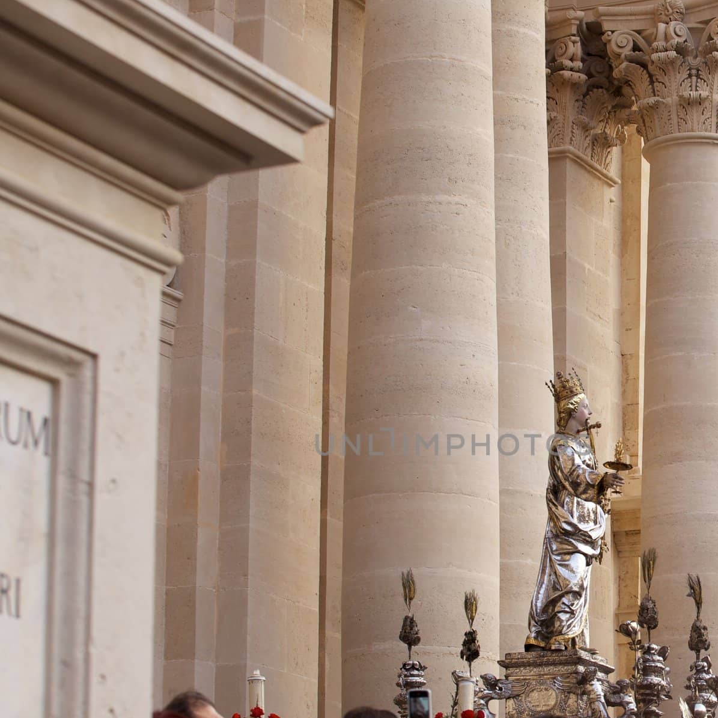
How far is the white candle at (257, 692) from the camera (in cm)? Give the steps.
Opposite edges: (254, 670), (252, 712)
Real size ≈ 31.0 cm
Size in the image = √((254 − 252)² + (712 − 670)²) = 42 px
Focal length ≈ 1970 px
Depth = focal length × real size ÷ size in the image = 1970 × 31.0 ÷ 42 = 1454.0 cm
